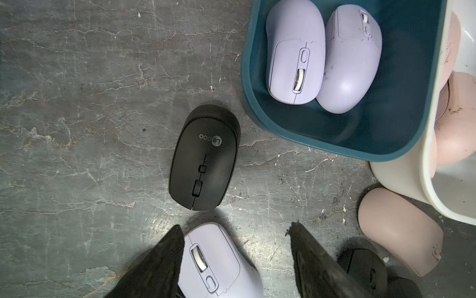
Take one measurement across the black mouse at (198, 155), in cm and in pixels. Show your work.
Physical size ~ 5.7 cm
Edges: (175, 150), (234, 165)
Apparent size = sqrt((234 - 175)**2 + (165 - 150)**2) = 61 px
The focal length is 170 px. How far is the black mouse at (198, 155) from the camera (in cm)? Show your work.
Depth = focal length * physical size / apparent size = 170 * 5.7 / 61 = 15.9 cm
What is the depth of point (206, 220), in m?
0.179
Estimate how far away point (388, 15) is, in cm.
19.0
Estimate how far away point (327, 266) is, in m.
0.063
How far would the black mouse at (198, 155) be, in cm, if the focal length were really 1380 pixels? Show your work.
Depth = focal length * physical size / apparent size = 1380 * 5.7 / 61 = 129.0 cm
